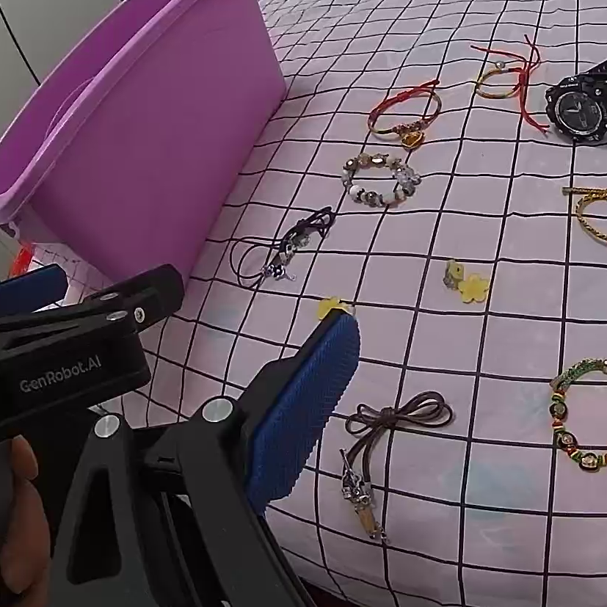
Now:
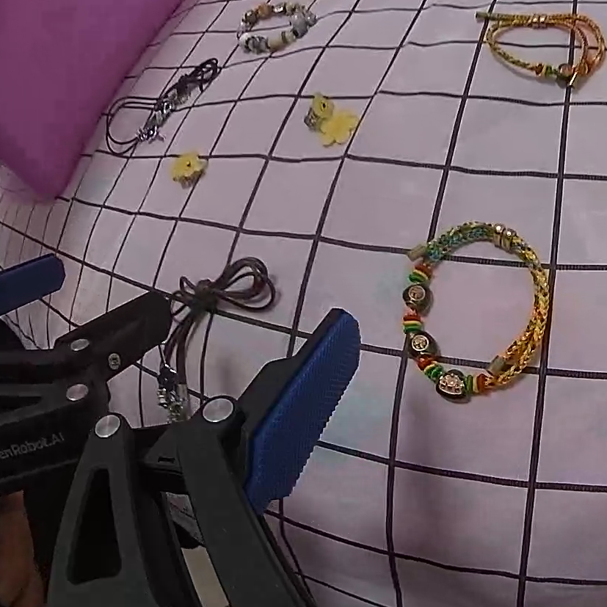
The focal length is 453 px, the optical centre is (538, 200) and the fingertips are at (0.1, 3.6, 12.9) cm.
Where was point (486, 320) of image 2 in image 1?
[604, 420]
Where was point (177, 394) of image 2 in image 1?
[362, 489]
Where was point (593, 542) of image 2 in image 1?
out of view
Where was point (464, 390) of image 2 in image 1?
[597, 464]
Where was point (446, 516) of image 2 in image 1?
[585, 543]
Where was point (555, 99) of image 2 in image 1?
out of view
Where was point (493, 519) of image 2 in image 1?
out of view
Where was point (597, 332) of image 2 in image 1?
out of view
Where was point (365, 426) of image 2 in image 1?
[528, 494]
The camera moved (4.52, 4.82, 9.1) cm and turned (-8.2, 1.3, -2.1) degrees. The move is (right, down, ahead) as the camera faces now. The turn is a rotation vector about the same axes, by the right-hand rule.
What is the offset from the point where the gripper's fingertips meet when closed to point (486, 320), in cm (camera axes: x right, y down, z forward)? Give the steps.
In image 1: (604, 420)
Lens distortion: too large to triangulate
Depth: about 15.2 cm
Right of the camera: about -1.8 cm
Down from the camera: about 4.2 cm
From the fingertips = (right, down, depth) - fingertips = (-1.8, 4.2, 15.2) - (0.1, 3.6, 12.9) = (-1.9, 0.6, 2.3) cm
Between the fingers? no
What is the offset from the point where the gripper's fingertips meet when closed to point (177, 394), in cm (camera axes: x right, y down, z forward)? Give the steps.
In image 1: (362, 489)
Lens distortion: too large to triangulate
Depth: about 13.6 cm
Right of the camera: about -15.8 cm
Down from the camera: about 8.5 cm
From the fingertips = (right, down, depth) - fingertips = (-15.8, 8.5, 13.6) - (0.1, 3.6, 12.9) = (-15.9, 4.9, 0.7) cm
Between the fingers? no
